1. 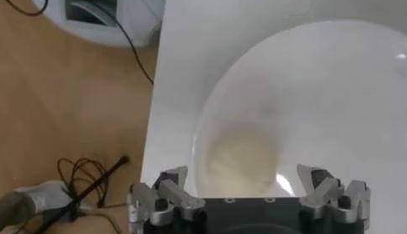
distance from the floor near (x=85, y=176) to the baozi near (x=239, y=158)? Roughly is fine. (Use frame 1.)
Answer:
roughly 1.06 meters
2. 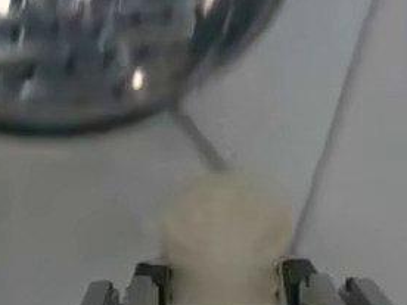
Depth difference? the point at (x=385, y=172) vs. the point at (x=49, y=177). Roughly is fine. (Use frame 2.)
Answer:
roughly 0.15 meters
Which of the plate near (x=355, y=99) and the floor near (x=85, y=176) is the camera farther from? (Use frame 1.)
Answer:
the floor
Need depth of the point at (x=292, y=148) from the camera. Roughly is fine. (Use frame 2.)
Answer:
roughly 0.52 meters
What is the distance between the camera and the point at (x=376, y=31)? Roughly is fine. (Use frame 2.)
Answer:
roughly 0.58 meters
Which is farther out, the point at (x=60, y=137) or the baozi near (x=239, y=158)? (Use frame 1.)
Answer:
the point at (x=60, y=137)
